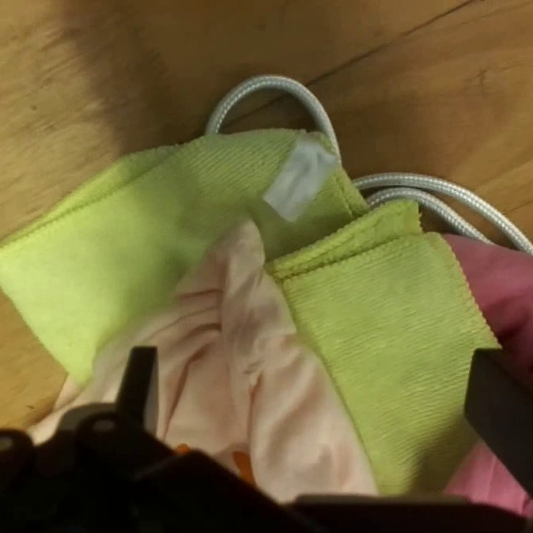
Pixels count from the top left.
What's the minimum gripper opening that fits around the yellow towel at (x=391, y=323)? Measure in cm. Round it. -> The true width of the yellow towel at (x=391, y=323) is 6 centimeters.
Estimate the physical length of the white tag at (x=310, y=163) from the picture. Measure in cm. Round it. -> The estimated length of the white tag at (x=310, y=163) is 3 centimeters.
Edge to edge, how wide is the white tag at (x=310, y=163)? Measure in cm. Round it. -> A gripper closing on the white tag at (x=310, y=163) needs an opening of about 2 centimeters.
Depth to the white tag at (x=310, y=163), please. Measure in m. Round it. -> The range from the camera to the white tag at (x=310, y=163) is 0.24 meters.
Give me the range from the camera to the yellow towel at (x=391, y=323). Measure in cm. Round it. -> From the lens, the yellow towel at (x=391, y=323) is about 23 centimeters away.
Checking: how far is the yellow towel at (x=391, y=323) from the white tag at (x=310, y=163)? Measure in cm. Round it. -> The Euclidean distance from the yellow towel at (x=391, y=323) to the white tag at (x=310, y=163) measures 7 centimeters.
